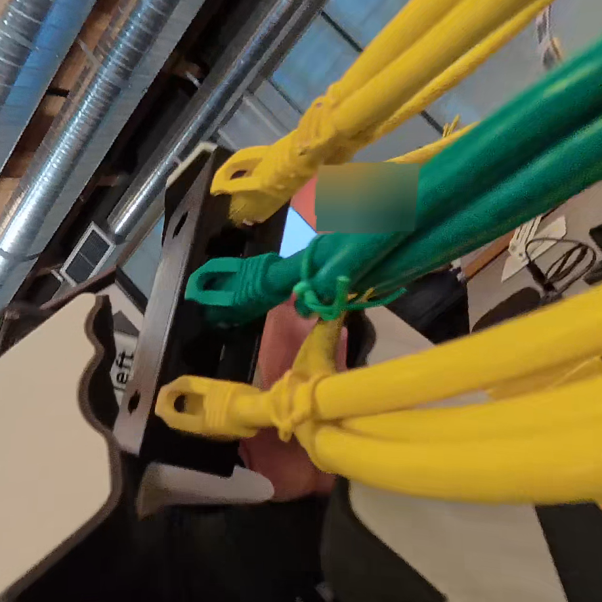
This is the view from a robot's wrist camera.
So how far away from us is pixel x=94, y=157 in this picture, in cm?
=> It's 363.3 centimetres away.
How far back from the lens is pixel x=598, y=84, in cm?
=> 7.4 centimetres, roughly.
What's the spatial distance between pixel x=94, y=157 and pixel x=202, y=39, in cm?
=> Just about 168.6 centimetres.
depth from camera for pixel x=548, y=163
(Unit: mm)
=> It's 80 millimetres away.
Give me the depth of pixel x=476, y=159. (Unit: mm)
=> It's roughly 83 millimetres from the lens.
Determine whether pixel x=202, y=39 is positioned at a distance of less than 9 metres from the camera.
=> yes
